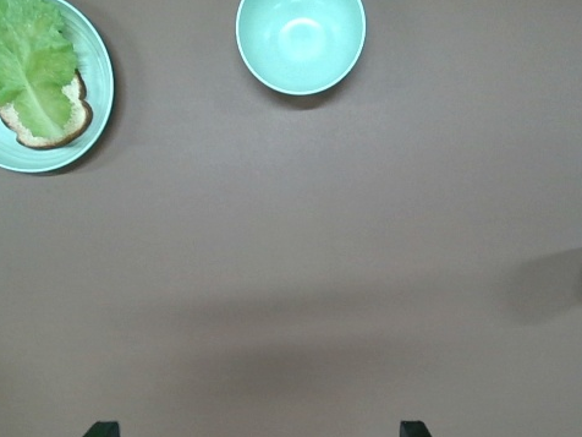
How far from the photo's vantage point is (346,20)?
21.06 inches

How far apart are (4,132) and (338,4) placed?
41.4cm

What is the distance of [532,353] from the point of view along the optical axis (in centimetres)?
58.4

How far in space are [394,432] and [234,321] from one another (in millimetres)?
252

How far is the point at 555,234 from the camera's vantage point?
575mm

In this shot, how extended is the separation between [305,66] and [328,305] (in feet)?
0.93

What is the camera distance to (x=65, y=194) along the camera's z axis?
0.58 metres

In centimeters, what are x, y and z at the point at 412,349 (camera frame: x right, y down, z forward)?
(15.3, 16.5, 58.5)

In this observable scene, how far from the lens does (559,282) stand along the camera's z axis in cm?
57.8

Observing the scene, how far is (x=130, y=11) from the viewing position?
564mm

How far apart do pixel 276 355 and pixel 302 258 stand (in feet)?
0.42

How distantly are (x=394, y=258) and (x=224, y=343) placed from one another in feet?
0.77

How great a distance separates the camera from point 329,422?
59.1 cm

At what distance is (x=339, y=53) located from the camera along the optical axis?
545mm

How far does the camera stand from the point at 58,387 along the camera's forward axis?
1.943 feet

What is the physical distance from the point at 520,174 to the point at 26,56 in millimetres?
582

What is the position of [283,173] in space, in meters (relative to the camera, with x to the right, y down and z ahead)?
(-0.009, -0.053, 0.574)

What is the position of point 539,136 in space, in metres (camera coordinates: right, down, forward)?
(0.296, -0.097, 0.568)
